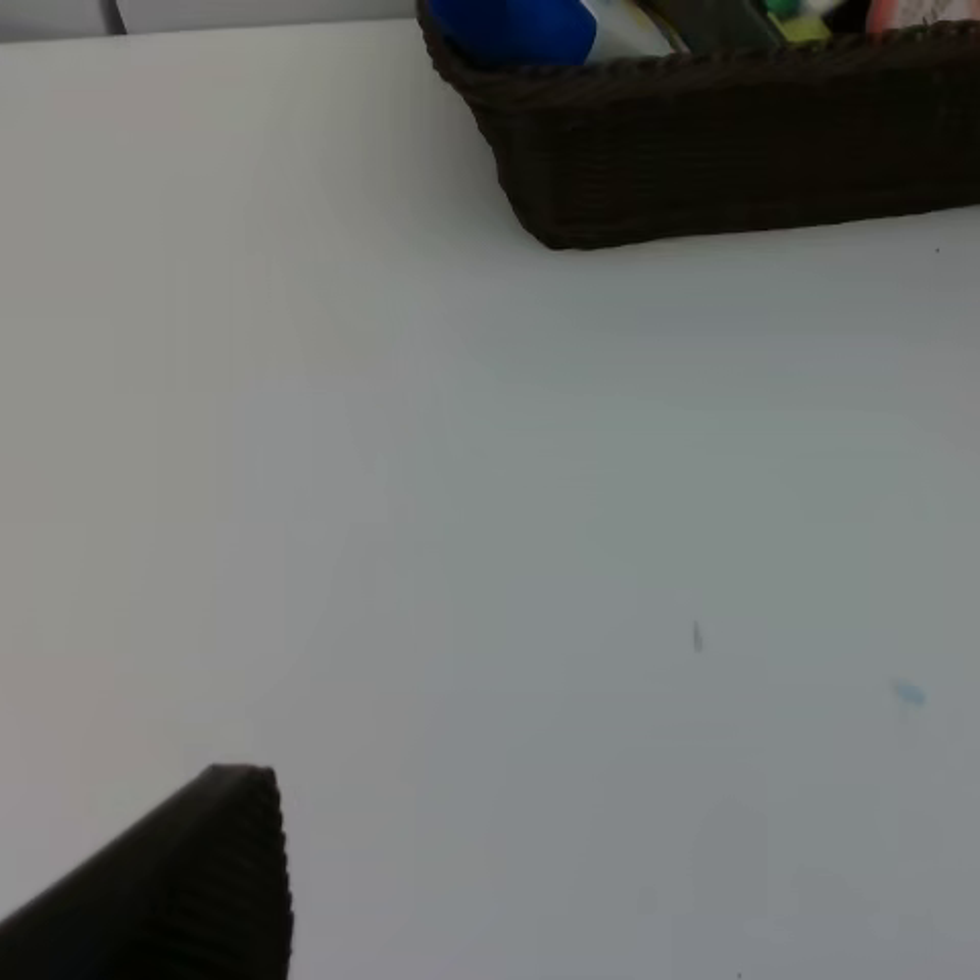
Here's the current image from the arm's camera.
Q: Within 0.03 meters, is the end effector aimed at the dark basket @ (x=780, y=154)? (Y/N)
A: N
